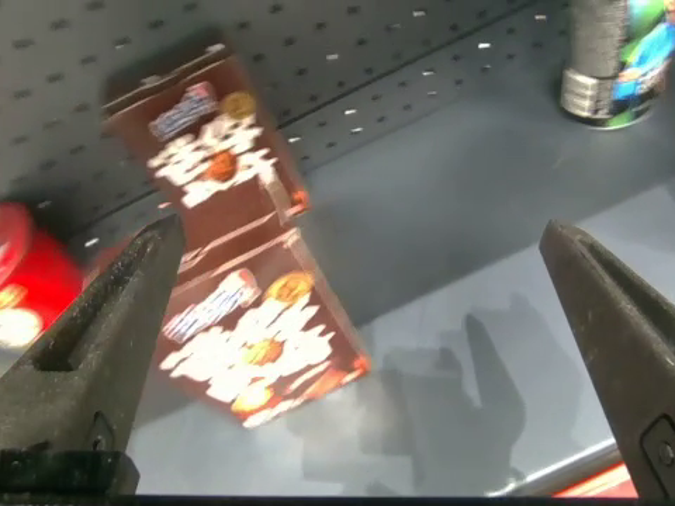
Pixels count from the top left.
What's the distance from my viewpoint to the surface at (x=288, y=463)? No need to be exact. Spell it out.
twenty-eight centimetres
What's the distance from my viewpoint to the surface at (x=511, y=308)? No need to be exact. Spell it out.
thirty centimetres
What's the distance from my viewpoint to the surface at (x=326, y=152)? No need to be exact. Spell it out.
forty-one centimetres
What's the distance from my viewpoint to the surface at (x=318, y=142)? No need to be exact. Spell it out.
forty centimetres
